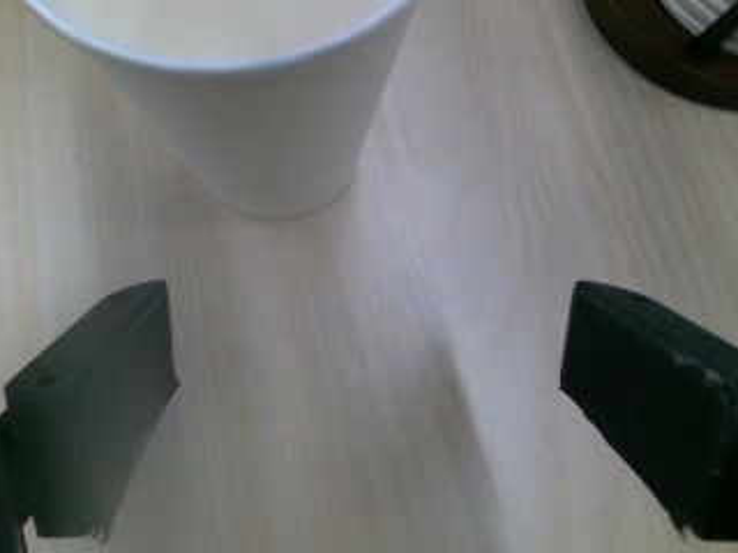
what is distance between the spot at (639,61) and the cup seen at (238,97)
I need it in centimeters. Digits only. 15.5
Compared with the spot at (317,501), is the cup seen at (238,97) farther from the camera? no
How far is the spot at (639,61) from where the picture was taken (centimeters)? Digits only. 17.6
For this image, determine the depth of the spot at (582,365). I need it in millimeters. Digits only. 92
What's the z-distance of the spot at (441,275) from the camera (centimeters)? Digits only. 15.7
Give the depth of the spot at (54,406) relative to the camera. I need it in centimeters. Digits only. 5.8
